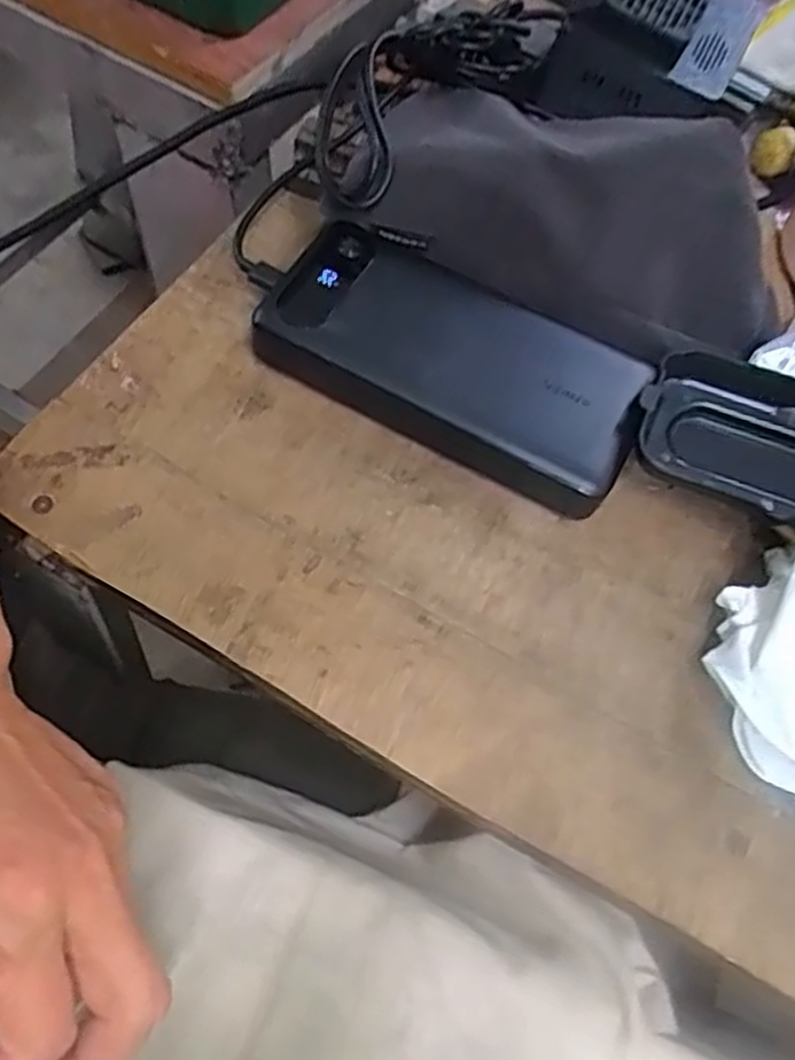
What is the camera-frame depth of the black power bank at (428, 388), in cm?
34.0
